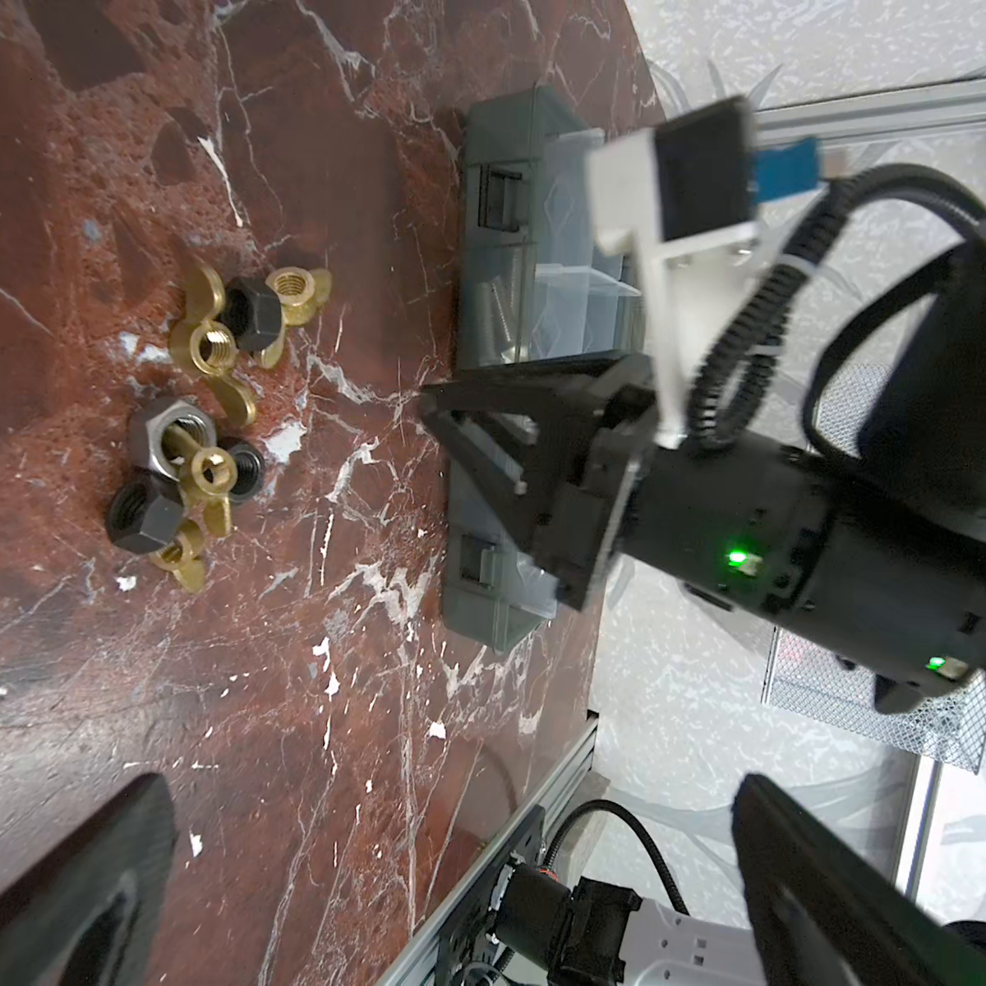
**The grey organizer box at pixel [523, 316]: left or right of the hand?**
Right, that's it.

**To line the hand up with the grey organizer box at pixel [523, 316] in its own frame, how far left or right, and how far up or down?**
Move 3.7 centimeters right and 3.2 centimeters up.

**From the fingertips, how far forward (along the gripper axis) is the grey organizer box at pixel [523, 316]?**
24.4 centimeters forward.

